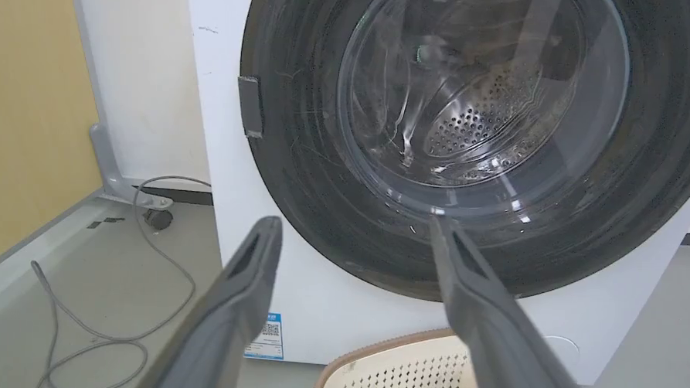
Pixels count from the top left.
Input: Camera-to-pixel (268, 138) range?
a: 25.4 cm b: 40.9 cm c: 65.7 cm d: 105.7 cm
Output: b
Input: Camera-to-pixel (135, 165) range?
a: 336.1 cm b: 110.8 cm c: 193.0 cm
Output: b
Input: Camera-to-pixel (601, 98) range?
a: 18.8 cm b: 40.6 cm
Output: b
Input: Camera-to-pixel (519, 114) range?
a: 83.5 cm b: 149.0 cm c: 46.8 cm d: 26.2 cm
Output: c
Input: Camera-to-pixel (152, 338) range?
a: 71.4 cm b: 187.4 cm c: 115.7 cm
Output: a
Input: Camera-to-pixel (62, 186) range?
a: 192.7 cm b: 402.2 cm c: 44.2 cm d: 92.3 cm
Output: d
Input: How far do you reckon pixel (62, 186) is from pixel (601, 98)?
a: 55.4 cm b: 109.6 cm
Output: b
